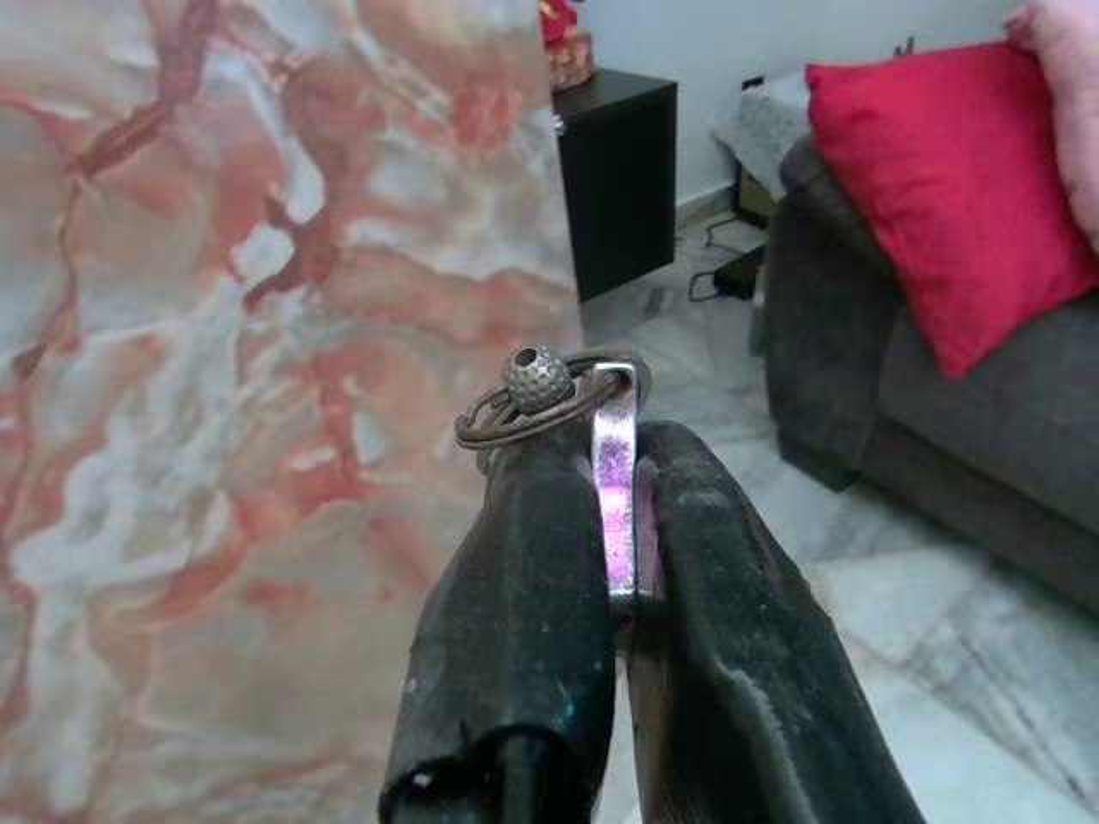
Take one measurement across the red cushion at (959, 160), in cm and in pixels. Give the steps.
True span ~ 33.4 cm
Edges: (902, 58), (1043, 311)
Apparent span = sqrt((1043 - 902)**2 + (311 - 58)**2) = 290 px
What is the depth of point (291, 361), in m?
0.344
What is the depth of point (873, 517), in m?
1.051
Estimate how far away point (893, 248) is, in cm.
78.3
